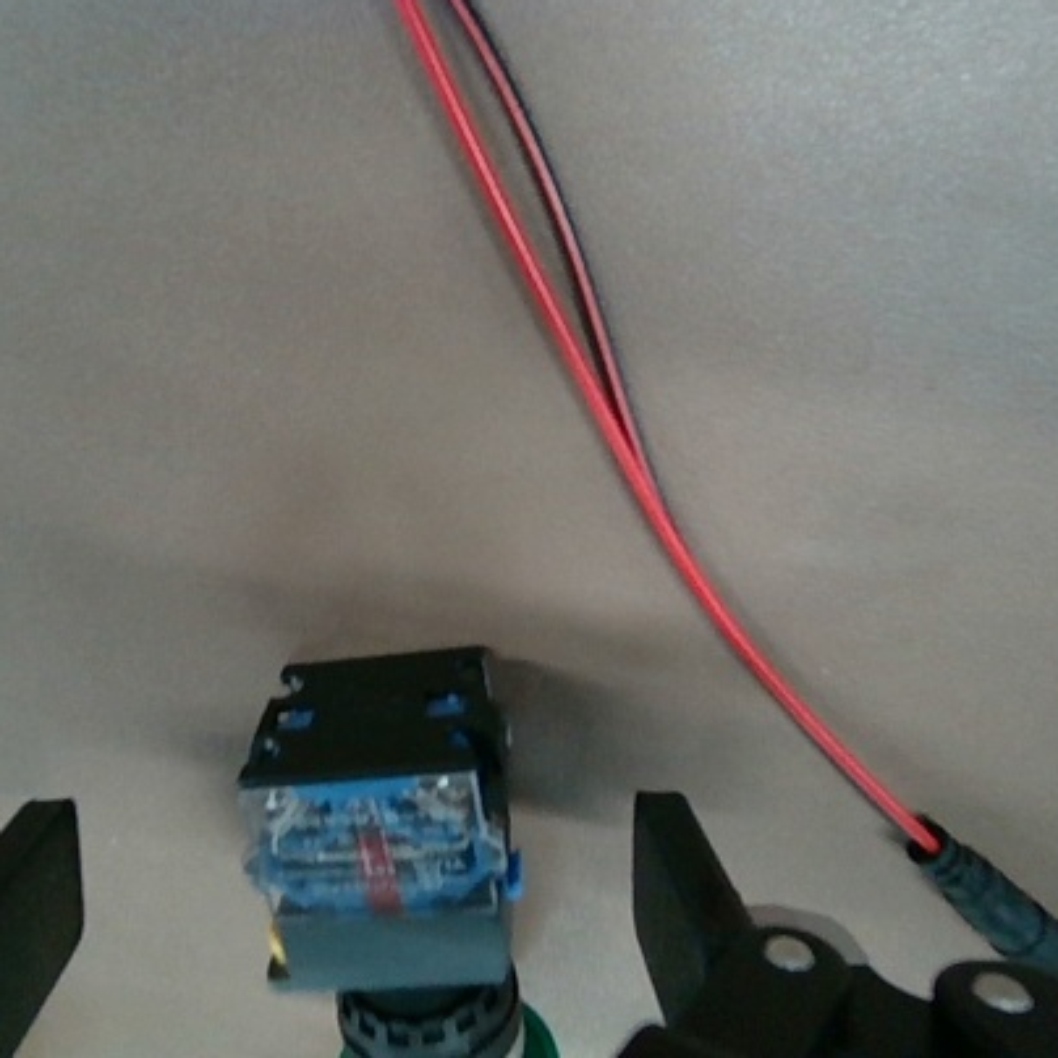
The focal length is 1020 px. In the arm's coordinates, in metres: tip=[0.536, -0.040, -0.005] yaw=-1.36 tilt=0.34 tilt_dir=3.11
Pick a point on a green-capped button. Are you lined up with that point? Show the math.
Green-capped button: at (370, 831)
Spot straight below the gripper: (360, 824)
Offset right in the image ≈ 0.005 m
Offset up in the image ≈ 0.018 m
Image right, in the arm's axes = (cos(yaw), sin(yaw)) = (cos(-1.36), sin(-1.36)) = (0.209, -0.978)
Image up, in the arm's axes = (-sin(yaw), cos(yaw)) = (0.978, 0.209)
Move = offset right · image right + offset up · image up = 0.005 · (0.209, -0.978) + 0.018 · (0.978, 0.209) = (0.019, -0.001) m
Target = tip + move = (0.536, -0.040) + (0.019, -0.001) = (0.555, -0.041) m
Length of the move = √(0.019² + (-0.001)²) = 0.019 m
Lined up (within 0.02 m)? 0.019 < 0.02, so yes
